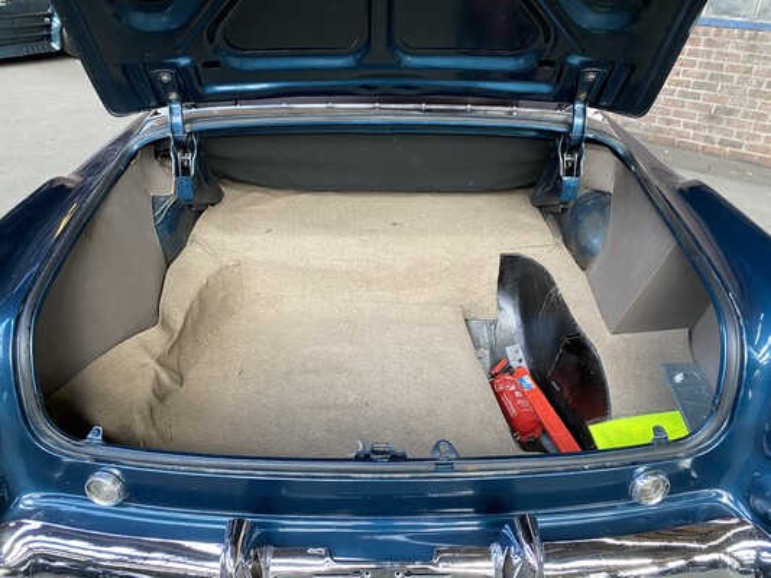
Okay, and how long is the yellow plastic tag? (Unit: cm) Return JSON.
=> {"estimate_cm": 18}
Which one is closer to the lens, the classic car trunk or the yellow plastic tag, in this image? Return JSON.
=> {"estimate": "yellow plastic tag"}
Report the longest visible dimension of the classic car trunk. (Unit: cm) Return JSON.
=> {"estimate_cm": 151}
